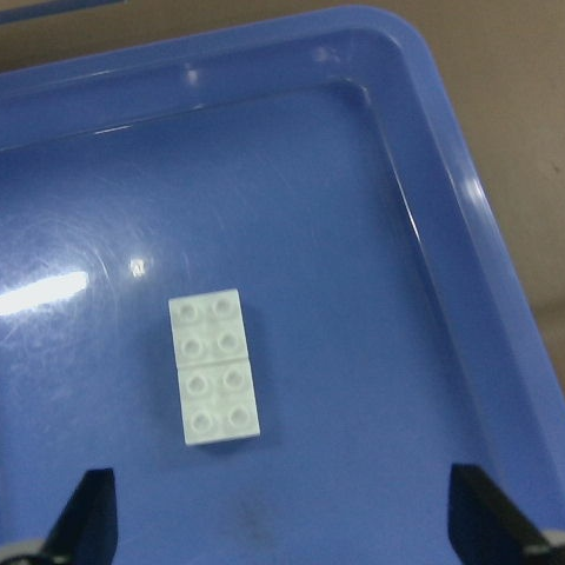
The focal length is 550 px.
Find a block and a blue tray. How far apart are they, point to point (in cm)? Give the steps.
Block: at (217, 391), depth: about 23.3 cm
Blue tray: at (281, 161), depth: about 28.6 cm
Difference in the image plane: about 11.4 cm
Depth difference = 28.6 - 23.3 = 5.3 cm
Straight-line distance = sqrt(difference in the image plane^2 + depth difference^2) = sqrt(11.4^2 + 5.3^2) = 12.6 cm
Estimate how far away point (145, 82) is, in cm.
27.9
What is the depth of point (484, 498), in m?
0.125
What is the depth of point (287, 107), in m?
0.295
